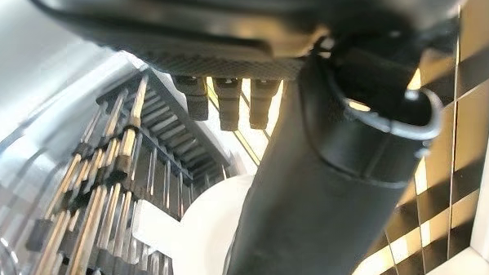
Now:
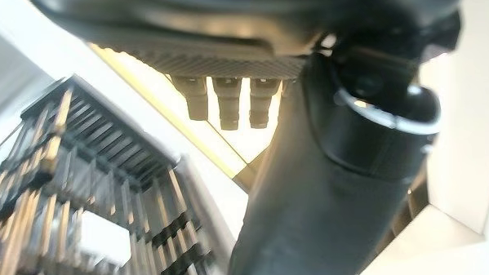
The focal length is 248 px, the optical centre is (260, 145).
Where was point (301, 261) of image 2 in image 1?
on the gripper
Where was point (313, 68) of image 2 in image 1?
on the gripper
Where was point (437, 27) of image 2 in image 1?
on the gripper
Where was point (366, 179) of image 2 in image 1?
on the gripper
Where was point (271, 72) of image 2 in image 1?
on the gripper
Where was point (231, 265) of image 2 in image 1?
on the gripper
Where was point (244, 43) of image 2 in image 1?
on the gripper
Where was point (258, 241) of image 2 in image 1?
on the gripper
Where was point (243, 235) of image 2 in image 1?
on the gripper
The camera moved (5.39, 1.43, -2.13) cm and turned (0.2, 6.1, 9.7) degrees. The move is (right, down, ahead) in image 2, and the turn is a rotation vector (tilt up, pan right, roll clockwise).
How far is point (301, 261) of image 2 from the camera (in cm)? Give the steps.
In image 1: it moves with the camera, so can't triangulate
Estimated depth ~ 6.9 cm
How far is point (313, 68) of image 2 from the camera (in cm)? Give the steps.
In image 1: it moves with the camera, so can't triangulate
Estimated depth ~ 5.6 cm
